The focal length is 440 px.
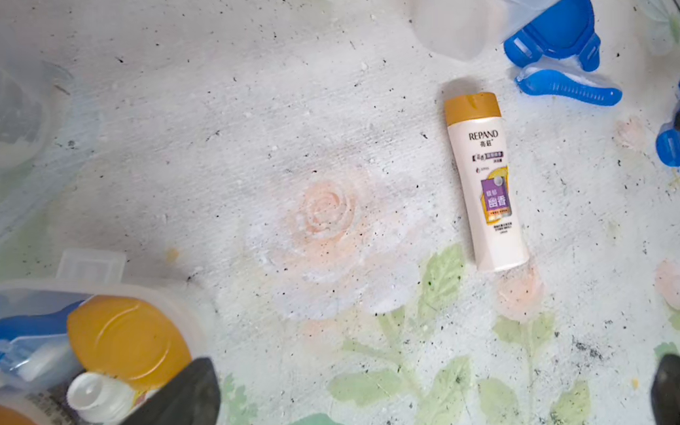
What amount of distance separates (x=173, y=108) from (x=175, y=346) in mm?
166

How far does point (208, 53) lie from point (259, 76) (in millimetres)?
33

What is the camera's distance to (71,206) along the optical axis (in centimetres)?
27.9

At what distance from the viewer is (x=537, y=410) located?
316 mm

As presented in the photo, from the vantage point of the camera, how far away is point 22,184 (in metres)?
0.276

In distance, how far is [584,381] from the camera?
32.5cm

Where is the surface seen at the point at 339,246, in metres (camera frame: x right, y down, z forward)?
(0.002, 0.019, 0.300)

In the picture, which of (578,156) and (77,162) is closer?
(77,162)

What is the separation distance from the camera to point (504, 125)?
329 mm

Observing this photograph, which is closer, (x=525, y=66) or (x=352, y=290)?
(x=352, y=290)

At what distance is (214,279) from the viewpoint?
0.288 m

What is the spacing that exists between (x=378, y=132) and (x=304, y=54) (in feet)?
0.235

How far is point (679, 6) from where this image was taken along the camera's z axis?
375 millimetres

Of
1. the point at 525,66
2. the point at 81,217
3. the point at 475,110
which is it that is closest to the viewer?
the point at 81,217

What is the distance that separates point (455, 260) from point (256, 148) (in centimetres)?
15.2

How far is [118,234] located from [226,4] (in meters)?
0.145

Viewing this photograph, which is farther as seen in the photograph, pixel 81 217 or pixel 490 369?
pixel 490 369

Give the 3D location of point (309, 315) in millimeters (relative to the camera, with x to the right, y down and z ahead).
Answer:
(-15, 57, 294)

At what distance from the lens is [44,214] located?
27.7 centimetres

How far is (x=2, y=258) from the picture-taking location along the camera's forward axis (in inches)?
10.73

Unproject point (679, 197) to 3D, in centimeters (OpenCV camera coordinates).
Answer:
(31.5, -0.9, 35.7)

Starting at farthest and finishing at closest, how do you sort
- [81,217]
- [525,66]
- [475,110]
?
[525,66], [475,110], [81,217]

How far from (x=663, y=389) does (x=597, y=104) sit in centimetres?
32.1
